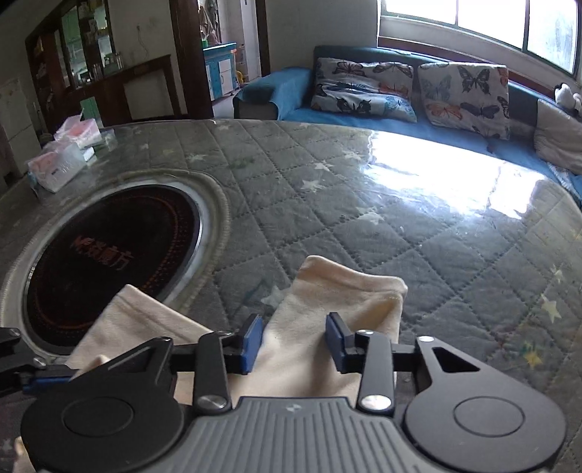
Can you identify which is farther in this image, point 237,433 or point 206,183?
point 206,183

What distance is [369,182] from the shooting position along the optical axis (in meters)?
0.291

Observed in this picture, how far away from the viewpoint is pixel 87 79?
5.650 ft

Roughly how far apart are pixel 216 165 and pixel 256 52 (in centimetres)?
440.3

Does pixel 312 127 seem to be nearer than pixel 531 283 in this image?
No

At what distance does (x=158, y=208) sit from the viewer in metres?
0.286

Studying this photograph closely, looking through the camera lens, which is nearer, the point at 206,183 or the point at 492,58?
the point at 206,183

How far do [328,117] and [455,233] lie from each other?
1.280 meters

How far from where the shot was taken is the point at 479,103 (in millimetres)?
1260

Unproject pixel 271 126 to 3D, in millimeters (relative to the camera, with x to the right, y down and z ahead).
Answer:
(-31, -177, 426)

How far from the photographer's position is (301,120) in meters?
1.304

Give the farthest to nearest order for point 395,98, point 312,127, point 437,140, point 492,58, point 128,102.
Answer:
point 128,102
point 492,58
point 395,98
point 437,140
point 312,127

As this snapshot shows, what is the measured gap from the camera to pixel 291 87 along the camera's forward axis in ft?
4.309

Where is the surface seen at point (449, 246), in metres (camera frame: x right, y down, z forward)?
(0.138, 0.007, 0.216)

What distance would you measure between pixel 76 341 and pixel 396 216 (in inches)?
11.92

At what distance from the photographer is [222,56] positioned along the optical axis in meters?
2.707

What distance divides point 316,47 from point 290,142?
5.467 feet

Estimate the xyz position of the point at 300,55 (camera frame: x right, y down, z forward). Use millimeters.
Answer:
(63, -1294, 1690)

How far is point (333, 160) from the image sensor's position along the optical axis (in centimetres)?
33.0

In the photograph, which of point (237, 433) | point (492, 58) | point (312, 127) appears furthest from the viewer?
point (492, 58)

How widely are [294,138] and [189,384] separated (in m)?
0.346

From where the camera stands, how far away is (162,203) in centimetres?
29.2

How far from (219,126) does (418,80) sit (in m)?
1.542
